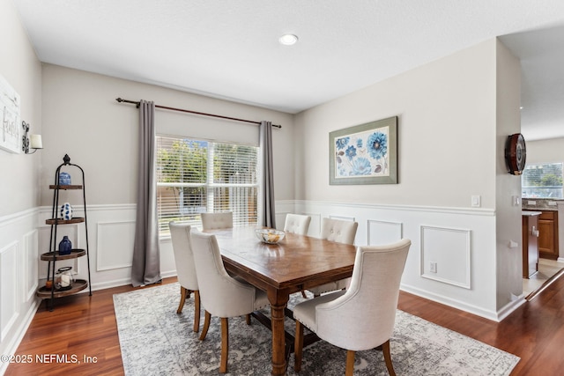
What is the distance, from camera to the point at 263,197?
4.68 metres

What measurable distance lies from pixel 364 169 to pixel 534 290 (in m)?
2.47

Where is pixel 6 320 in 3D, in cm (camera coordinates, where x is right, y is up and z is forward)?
(-199, -95, 203)

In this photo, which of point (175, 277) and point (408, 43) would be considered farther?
point (175, 277)

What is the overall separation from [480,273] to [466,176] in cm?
96

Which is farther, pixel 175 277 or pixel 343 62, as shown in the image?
pixel 175 277

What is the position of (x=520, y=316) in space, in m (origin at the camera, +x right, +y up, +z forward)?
(2.29, -1.23, 2.70)

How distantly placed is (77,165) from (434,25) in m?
3.90

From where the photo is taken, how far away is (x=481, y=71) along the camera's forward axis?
2723 mm

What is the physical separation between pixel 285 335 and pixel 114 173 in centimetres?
286

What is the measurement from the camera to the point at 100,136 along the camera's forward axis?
3.45 m

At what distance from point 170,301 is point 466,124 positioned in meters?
3.60

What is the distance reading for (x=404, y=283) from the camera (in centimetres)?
344

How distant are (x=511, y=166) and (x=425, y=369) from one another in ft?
6.97

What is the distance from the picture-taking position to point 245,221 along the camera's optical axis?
472 cm

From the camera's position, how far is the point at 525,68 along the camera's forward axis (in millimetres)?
3227

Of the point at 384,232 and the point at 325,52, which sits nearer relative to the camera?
the point at 325,52

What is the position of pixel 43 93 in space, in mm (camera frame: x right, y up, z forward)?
(-2658, 1052, 3141)

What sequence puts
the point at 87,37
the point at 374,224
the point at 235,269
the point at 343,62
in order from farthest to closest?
1. the point at 374,224
2. the point at 343,62
3. the point at 87,37
4. the point at 235,269

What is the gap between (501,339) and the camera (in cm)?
229

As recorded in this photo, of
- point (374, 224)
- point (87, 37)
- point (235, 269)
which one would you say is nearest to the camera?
point (235, 269)

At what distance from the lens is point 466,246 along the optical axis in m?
2.85

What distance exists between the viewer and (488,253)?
269 centimetres
